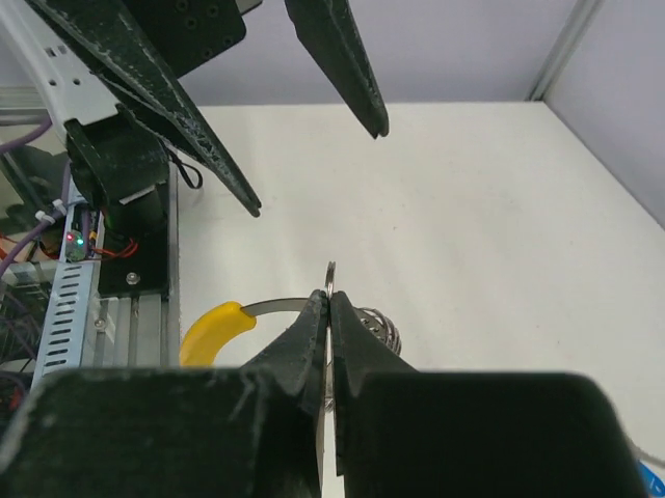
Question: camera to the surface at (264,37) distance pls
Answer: 64.3 centimeters

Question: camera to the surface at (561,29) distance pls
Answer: 75.4 centimeters

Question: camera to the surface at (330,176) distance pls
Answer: 58.4 centimeters

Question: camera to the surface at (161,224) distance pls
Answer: 47.3 centimeters

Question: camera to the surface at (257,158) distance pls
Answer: 58.8 centimeters

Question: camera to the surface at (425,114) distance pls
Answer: 72.0 centimeters

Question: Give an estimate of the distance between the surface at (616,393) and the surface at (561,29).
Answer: 67.0 centimeters

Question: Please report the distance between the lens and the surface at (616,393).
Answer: 43.0 centimeters

